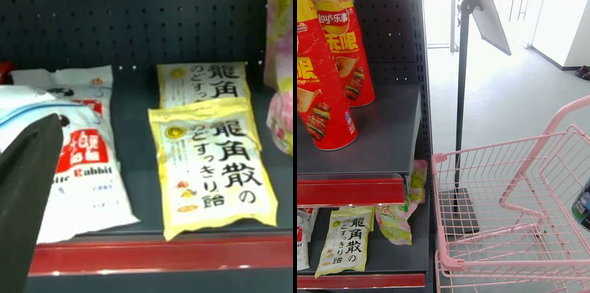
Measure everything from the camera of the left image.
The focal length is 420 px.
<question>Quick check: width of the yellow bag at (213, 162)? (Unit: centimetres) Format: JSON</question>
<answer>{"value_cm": 11.3}</answer>
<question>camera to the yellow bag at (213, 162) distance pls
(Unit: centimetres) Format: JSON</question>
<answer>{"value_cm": 46.7}</answer>
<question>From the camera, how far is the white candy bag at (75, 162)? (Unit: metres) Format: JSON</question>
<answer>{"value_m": 0.432}</answer>
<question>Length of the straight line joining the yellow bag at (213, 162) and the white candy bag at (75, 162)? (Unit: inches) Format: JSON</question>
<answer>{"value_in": 5.9}</answer>
